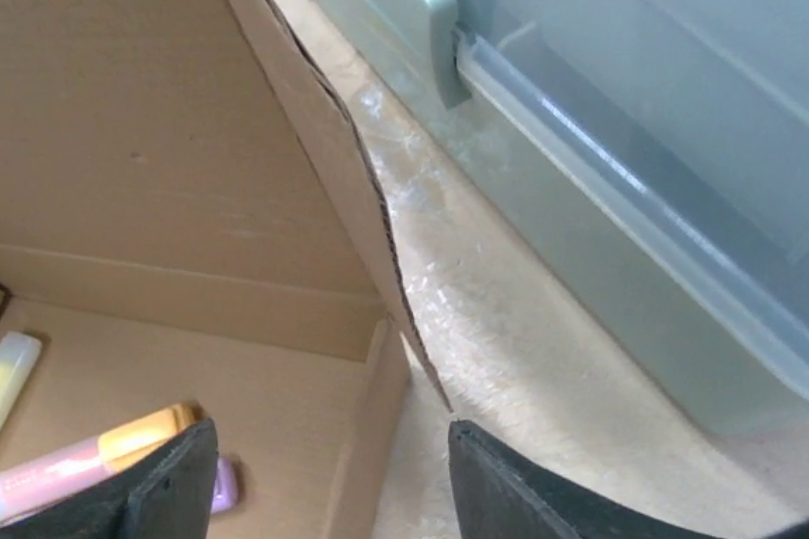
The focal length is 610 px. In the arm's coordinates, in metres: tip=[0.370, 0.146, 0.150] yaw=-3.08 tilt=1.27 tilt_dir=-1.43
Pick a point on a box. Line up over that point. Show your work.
Box: at (79, 118)
Spot straight below the gripper: (404, 498)
Error right in the image: about -0.060 m
Error up in the image: about 0.072 m
Image right, in the arm's axes = (cos(yaw), sin(yaw)) = (cos(-3.08), sin(-3.08)) = (-0.998, -0.062)
Image up, in the arm's axes = (-sin(yaw), cos(yaw)) = (0.062, -0.998)
Move = error right * image right + error up * image up = -0.060 * (-0.998, -0.062) + 0.072 * (0.062, -0.998) = (0.064, -0.068) m
New position = tip + move = (0.370, 0.146) + (0.064, -0.068) = (0.434, 0.078) m
Distance to move = sqrt(0.064^2 + (-0.068)^2) = 0.093 m
Lined up before the move (within 0.02 m)? 0.093 >= 0.02, so no
